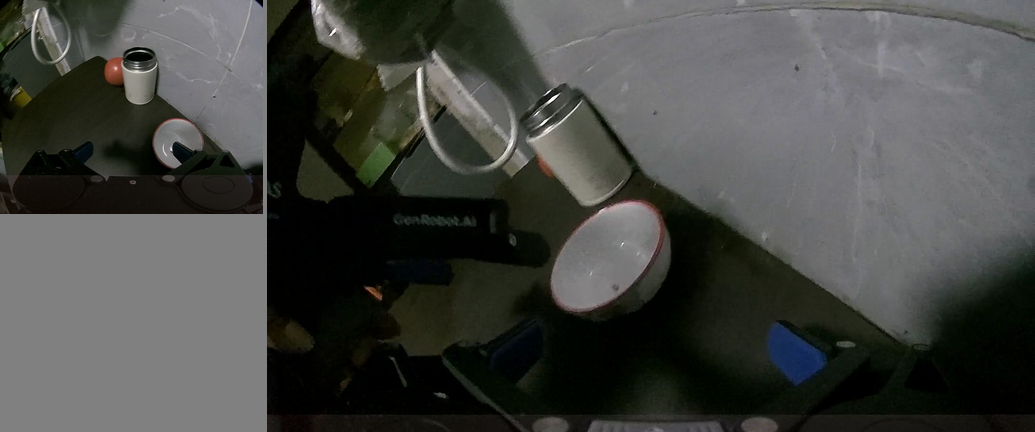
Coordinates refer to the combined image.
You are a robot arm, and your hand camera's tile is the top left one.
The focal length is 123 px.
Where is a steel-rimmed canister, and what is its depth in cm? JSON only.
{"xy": [139, 79], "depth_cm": 22.6}
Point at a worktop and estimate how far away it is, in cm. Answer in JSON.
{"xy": [82, 107], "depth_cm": 28.2}
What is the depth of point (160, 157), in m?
0.178
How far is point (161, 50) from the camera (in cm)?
19.9
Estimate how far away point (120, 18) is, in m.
0.213
